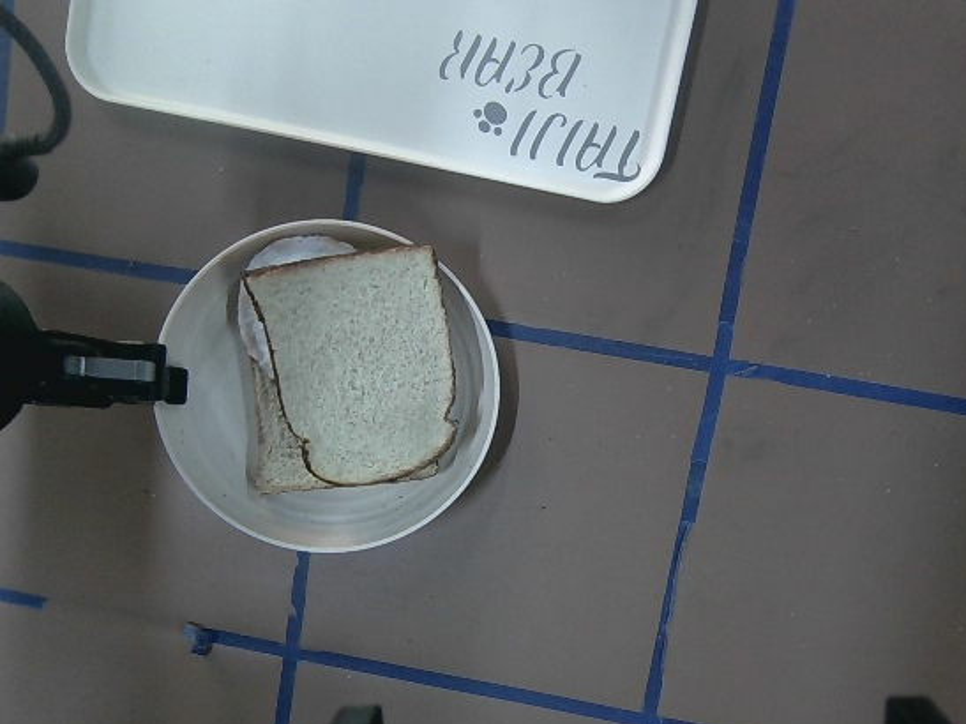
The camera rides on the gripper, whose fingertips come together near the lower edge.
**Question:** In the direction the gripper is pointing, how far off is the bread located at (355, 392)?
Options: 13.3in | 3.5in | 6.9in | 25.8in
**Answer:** 13.3in

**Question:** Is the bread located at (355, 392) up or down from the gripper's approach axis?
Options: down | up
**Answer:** up

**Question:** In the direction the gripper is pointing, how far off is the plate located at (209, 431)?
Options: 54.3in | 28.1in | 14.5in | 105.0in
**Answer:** 14.5in

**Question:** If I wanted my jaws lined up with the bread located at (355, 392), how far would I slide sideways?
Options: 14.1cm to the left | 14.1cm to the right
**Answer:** 14.1cm to the left

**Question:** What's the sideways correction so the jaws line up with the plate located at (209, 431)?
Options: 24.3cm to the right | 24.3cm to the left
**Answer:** 24.3cm to the left

